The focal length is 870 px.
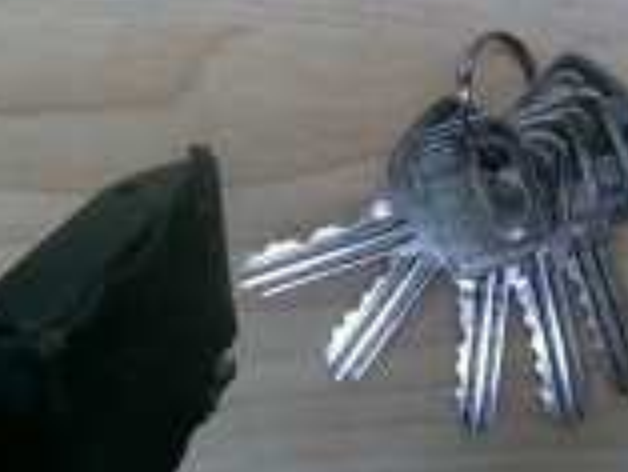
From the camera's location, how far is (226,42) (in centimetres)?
14.9

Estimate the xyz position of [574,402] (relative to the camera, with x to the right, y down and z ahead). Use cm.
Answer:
(4.4, 2.9, 14.6)

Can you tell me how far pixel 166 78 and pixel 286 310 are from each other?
1.73 inches

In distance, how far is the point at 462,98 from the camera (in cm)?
14.1

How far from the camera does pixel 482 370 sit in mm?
148

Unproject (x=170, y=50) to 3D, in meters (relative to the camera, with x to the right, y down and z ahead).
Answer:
(-0.023, -0.031, 0.151)

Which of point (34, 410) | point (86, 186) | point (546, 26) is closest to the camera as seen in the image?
point (34, 410)

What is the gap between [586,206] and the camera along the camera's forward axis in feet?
0.451

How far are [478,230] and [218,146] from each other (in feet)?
0.151

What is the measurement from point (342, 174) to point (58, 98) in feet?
0.162

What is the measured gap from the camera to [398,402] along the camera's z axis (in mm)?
153

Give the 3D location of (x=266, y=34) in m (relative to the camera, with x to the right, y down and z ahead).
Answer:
(-0.008, -0.034, 0.147)

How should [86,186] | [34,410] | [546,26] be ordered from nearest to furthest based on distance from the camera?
[34,410] < [546,26] < [86,186]

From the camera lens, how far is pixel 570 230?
0.139m

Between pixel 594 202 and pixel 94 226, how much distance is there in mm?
83

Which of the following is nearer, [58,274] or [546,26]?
[58,274]

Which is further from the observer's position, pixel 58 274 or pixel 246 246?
pixel 246 246

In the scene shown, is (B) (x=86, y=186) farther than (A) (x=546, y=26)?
Yes

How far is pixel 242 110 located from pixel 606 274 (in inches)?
2.64

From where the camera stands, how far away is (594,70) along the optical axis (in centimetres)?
13.5

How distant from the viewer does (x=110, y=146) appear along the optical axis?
0.512ft

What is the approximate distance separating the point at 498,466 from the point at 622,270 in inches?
1.58

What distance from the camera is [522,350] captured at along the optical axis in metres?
0.147
